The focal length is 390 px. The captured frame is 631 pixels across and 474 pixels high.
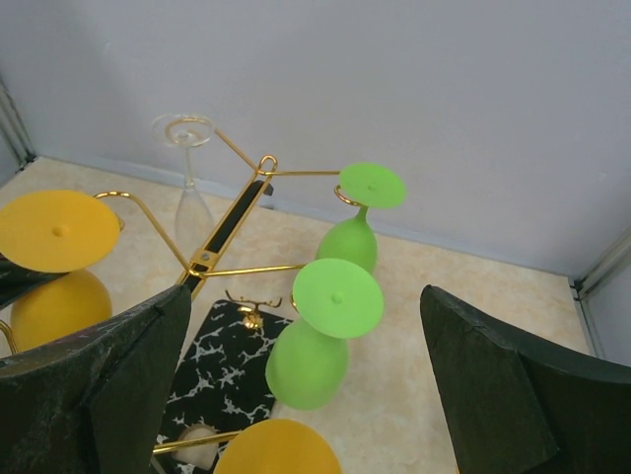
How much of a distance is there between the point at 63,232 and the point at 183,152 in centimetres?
19.5

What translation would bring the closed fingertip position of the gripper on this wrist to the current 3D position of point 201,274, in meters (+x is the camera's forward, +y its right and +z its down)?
(0.166, -0.089, 0.007)

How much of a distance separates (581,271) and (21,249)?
0.875m

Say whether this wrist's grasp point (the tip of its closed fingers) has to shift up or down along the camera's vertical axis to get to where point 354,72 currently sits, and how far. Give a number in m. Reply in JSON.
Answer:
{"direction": "up", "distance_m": 0.275}

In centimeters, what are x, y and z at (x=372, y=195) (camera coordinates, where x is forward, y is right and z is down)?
(40.7, 6.0, -4.7)

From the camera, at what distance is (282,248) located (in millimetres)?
713

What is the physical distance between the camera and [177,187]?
0.794 metres

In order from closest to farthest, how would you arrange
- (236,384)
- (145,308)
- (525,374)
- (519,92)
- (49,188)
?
(525,374) → (145,308) → (236,384) → (519,92) → (49,188)

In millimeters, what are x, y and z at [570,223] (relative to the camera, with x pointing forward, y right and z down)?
(687, 458, -30)

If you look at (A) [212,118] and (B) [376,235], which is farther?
(B) [376,235]

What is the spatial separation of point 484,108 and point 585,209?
0.270 m

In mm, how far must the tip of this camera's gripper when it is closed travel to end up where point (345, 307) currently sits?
164

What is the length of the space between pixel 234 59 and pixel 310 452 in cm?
57.8

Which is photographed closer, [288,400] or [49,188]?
[288,400]

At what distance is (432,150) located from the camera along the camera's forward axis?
64.9 cm

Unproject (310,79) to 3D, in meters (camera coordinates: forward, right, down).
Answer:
(0.609, -0.008, -0.254)

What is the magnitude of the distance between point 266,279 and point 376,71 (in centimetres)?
37.5

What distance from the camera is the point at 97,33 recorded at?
62.9cm

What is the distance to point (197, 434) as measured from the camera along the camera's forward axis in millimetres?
470

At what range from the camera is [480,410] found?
0.321ft

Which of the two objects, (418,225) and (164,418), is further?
(418,225)

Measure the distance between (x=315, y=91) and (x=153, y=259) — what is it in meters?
0.394

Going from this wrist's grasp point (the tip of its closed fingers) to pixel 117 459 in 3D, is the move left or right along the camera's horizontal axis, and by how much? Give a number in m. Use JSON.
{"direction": "left", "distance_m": 0.044}

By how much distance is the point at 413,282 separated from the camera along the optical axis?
27.27 inches

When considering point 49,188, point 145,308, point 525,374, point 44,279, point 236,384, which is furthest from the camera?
point 49,188

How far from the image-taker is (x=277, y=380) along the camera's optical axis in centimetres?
39.8

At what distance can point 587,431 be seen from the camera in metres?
0.061
